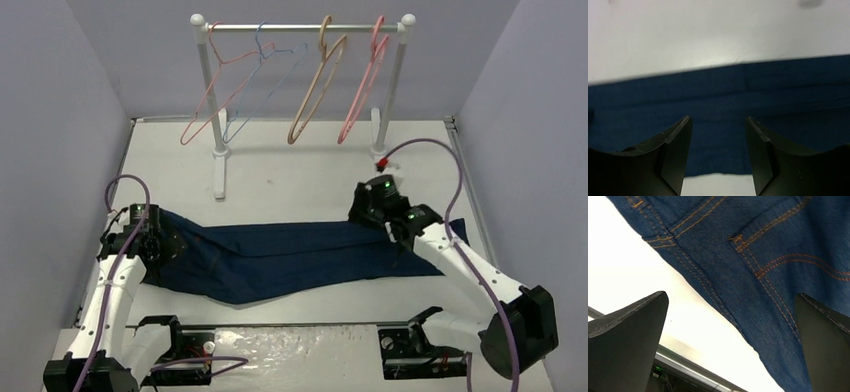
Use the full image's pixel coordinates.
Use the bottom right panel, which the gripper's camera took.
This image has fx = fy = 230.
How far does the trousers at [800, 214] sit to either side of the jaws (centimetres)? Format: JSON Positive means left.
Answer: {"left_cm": -5.8}
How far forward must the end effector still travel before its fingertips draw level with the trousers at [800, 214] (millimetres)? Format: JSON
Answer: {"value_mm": 81}
